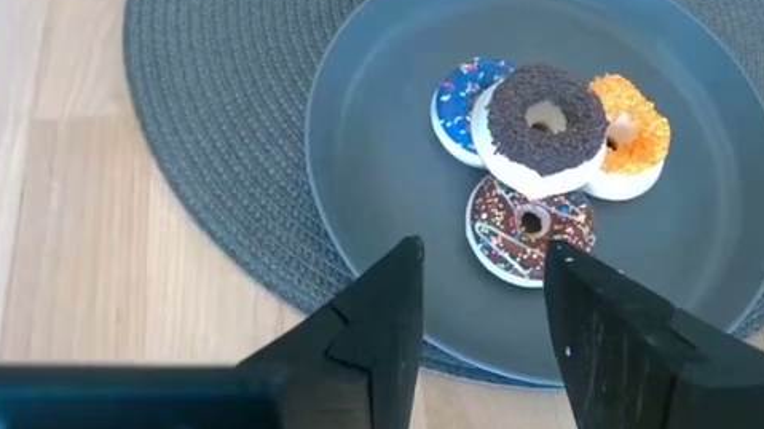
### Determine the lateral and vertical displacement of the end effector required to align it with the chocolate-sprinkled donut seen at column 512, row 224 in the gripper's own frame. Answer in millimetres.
In gripper coordinates, pointing the fingers straight at the chocolate-sprinkled donut seen at column 512, row 224 calls for a shift of 17 mm to the right and 25 mm down.

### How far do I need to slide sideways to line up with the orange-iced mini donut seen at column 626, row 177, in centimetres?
6 cm to the right, approximately.

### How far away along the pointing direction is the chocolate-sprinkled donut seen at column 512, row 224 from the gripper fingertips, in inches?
The chocolate-sprinkled donut seen at column 512, row 224: 3 in.

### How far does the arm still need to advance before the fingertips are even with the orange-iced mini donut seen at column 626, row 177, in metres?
It's 0.10 m.

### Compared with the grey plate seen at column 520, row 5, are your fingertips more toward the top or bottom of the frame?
The fingertips are closer to the bottom edge than the grey plate seen at column 520, row 5.

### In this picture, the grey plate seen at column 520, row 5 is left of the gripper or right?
Right.

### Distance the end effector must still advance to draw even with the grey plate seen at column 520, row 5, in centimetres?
Approximately 18 cm.

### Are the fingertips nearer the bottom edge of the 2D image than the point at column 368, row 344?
No.

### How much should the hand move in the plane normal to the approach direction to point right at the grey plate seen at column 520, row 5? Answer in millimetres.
The in-plane displacement from the gripper axis to the grey plate seen at column 520, row 5 amounts to 30 mm to the right and 50 mm up.

